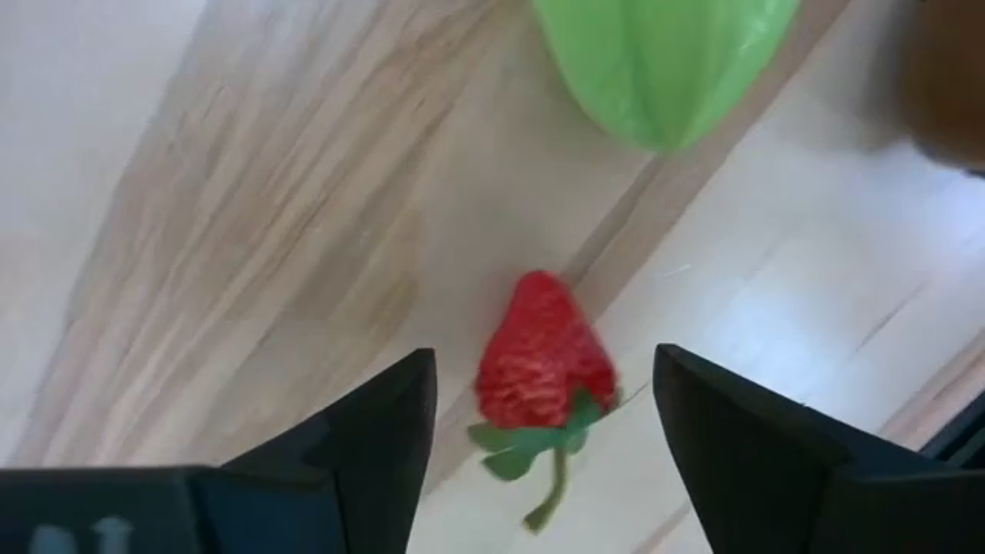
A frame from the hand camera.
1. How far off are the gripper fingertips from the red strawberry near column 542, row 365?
around 1.5 centimetres
